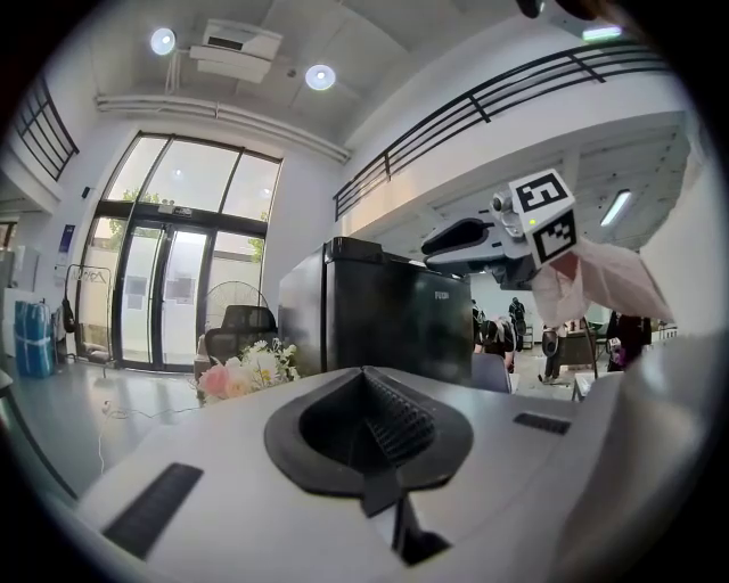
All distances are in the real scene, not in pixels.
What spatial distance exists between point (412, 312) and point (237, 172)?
14.350 feet

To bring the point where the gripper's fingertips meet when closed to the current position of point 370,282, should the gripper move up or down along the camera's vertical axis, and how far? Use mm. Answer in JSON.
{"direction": "up", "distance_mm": 56}

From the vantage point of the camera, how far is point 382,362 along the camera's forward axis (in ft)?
0.71

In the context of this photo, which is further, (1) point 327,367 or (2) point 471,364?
(2) point 471,364

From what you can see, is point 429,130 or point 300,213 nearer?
point 429,130

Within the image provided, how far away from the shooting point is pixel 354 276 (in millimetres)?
210

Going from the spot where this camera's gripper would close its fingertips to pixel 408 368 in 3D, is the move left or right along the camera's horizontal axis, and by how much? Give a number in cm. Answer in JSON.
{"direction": "right", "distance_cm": 6.2}

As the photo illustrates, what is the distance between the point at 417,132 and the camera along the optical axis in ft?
6.70

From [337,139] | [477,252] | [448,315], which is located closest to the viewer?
[477,252]

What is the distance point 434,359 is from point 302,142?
15.357ft

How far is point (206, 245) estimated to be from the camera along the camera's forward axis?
92.79 inches

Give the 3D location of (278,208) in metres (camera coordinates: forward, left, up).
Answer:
(3.001, 1.638, 1.491)

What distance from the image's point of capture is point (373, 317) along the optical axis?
0.710ft

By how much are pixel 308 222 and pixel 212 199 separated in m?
1.96

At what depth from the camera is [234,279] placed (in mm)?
2638

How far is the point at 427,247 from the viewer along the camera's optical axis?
254mm

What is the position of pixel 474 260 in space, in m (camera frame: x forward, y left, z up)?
(0.179, -0.131, 0.029)

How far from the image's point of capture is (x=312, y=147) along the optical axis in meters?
3.31

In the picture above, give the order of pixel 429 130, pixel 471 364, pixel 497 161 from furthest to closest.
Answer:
pixel 429 130 > pixel 497 161 > pixel 471 364

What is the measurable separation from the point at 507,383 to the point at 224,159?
525.4 centimetres

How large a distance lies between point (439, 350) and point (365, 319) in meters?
0.18

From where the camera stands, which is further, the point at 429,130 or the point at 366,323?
the point at 429,130

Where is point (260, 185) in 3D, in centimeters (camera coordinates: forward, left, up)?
(302.8, 216.7, 212.9)

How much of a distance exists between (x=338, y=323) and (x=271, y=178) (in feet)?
14.20

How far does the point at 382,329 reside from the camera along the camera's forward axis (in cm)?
22.2

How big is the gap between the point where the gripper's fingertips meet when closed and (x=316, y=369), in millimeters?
144

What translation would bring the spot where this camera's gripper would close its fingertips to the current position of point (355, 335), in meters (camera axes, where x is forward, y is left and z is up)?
(0.091, 0.016, -0.007)
